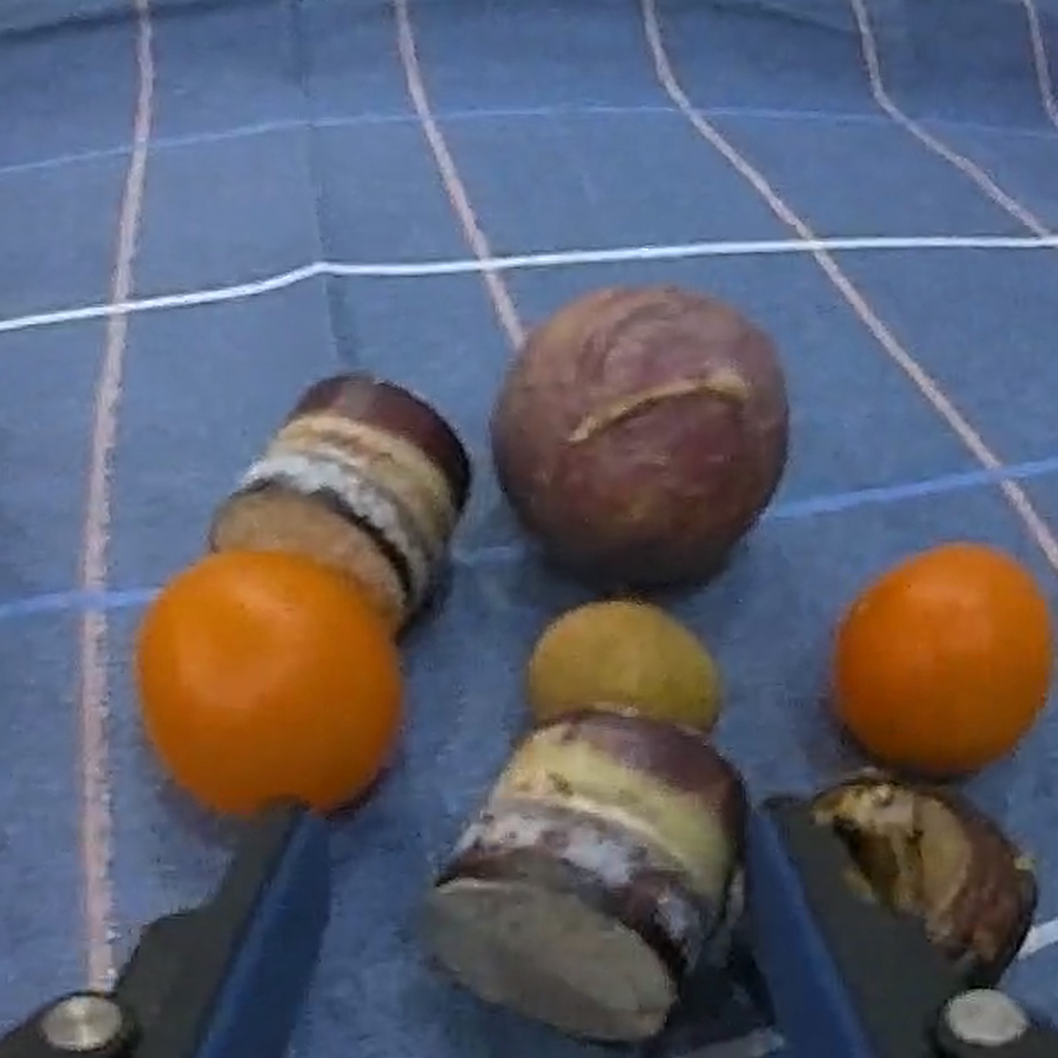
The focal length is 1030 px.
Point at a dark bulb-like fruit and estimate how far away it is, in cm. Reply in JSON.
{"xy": [931, 862], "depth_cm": 12.0}
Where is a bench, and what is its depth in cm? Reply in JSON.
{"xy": [897, 123], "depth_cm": 33.5}
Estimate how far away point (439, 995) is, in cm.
12.5
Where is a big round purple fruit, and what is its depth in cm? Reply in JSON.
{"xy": [637, 434], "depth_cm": 14.5}
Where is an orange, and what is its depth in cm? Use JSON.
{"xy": [267, 677], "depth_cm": 12.7}
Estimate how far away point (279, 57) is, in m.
0.31
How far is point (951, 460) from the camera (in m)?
0.20
